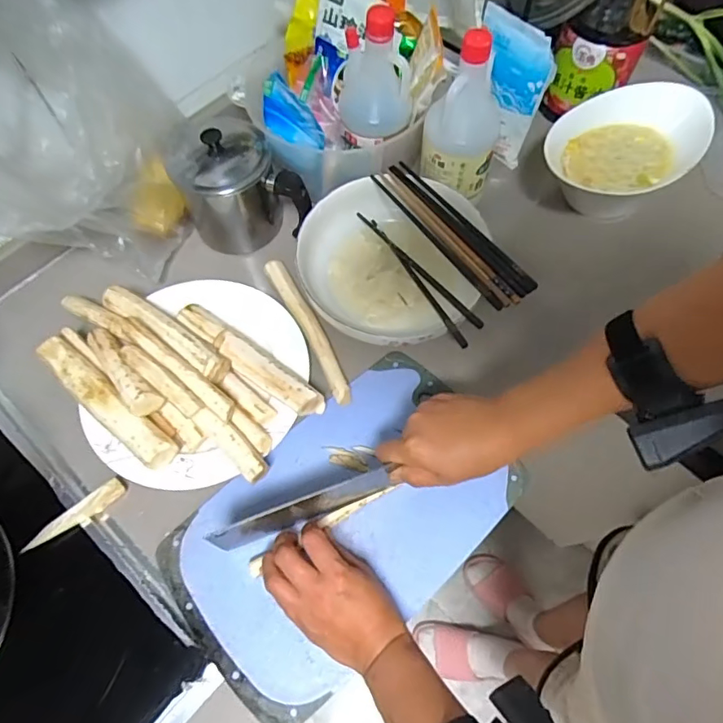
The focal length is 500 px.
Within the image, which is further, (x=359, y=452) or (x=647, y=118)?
(x=647, y=118)

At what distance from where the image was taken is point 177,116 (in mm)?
605

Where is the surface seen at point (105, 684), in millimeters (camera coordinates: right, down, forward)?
(-333, 420, 645)

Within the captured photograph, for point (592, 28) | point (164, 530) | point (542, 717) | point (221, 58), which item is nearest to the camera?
point (542, 717)

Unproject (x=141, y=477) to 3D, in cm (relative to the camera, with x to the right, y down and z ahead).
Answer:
(-22.3, 11.7, 50.3)

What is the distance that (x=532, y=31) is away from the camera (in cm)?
59.9

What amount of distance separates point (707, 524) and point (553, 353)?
0.310 m

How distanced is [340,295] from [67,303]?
327 mm

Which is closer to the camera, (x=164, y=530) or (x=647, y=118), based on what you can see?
(x=164, y=530)

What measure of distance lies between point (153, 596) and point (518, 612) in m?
0.880

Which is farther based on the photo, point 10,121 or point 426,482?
point 10,121

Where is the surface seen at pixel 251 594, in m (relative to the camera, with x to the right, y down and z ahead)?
(-0.104, 0.222, 0.473)

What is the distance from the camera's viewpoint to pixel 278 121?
1.915 ft

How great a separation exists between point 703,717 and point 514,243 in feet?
1.769

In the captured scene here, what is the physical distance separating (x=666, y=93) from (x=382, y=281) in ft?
1.428

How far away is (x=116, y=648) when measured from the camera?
66.7cm

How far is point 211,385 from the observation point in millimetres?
497

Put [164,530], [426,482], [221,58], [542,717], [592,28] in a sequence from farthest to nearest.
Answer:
[221,58] > [592,28] > [164,530] > [426,482] > [542,717]

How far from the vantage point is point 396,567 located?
48.3 centimetres

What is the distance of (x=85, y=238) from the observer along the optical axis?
57.1cm

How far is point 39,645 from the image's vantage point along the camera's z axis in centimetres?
62.6

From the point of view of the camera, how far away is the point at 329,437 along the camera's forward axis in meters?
0.537

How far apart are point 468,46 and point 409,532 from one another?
48.2cm
